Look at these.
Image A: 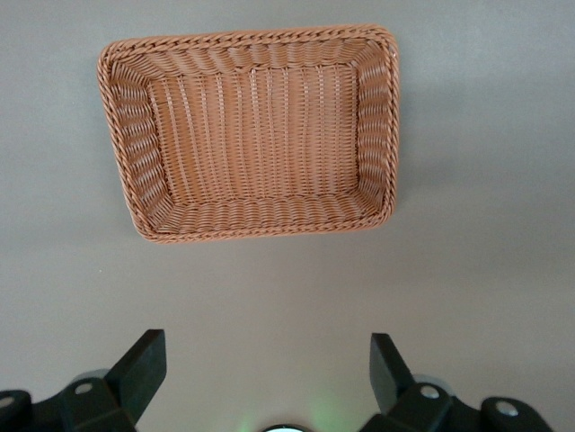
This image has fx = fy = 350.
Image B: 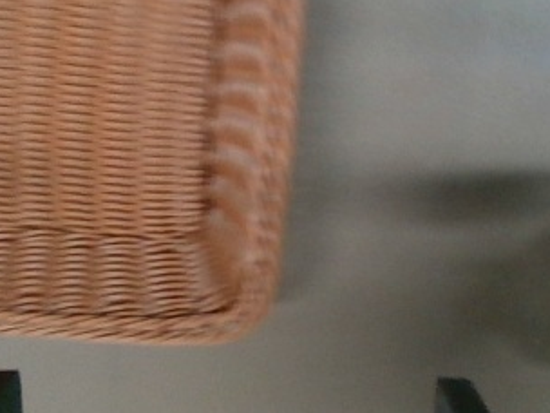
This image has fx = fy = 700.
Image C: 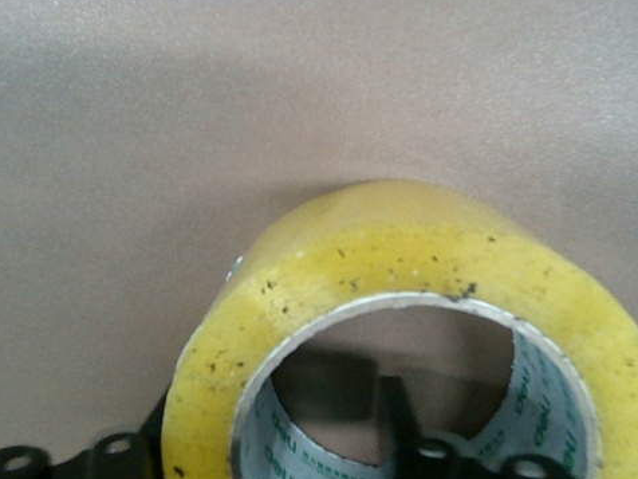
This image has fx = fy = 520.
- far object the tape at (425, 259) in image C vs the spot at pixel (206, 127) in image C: the spot at pixel (206, 127) in image C
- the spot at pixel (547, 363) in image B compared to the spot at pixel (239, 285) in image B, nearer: the spot at pixel (239, 285) in image B
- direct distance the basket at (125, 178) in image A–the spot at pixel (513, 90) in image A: 52.8 centimetres
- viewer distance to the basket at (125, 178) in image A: 43.1 centimetres
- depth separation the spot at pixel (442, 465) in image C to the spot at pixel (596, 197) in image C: 3.0 centimetres
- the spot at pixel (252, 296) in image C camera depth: 9.9 centimetres
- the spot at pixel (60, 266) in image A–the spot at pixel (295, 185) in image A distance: 38.3 centimetres
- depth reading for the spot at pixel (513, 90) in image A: 47.3 centimetres
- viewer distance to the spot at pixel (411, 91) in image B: 39.9 centimetres
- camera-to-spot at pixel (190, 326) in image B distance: 37.3 centimetres
